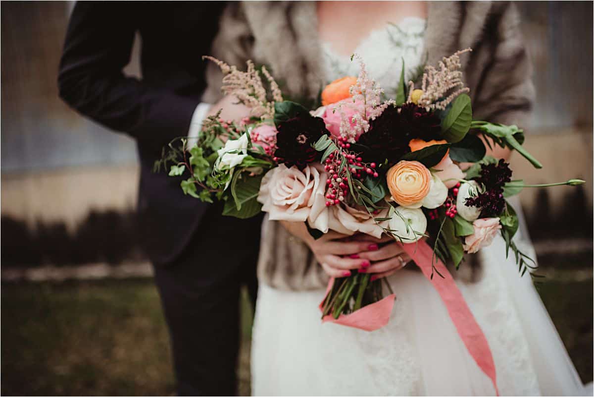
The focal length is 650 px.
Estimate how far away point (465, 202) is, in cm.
80.2
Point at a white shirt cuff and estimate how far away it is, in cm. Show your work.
Pixel: (197, 123)
Edge pixels: (188, 148), (204, 102)
Span in pixels = √((204 - 188)² + (148 - 102)²) = 49 px
Real span ≈ 7.3 cm
Depth = focal length × real span / span in pixels = 650 × 7.3 / 49 = 96.8 cm
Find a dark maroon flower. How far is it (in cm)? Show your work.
Pixel: (398, 132)
Edge pixels: (362, 152), (434, 115)
Span in pixels = √((434 - 362)² + (152 - 115)²) = 81 px
Real span ≈ 9.9 cm
Depth = focal length × real span / span in pixels = 650 × 9.9 / 81 = 79.4 cm
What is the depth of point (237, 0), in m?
0.966
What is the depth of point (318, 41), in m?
0.928
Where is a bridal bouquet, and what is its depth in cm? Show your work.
Pixel: (365, 177)
Edge pixels: (172, 144), (579, 183)
Span in pixels = √((579 - 172)² + (183 - 144)²) = 409 px
Real span ≈ 51.2 cm
Depth = focal length × real span / span in pixels = 650 × 51.2 / 409 = 81.4 cm
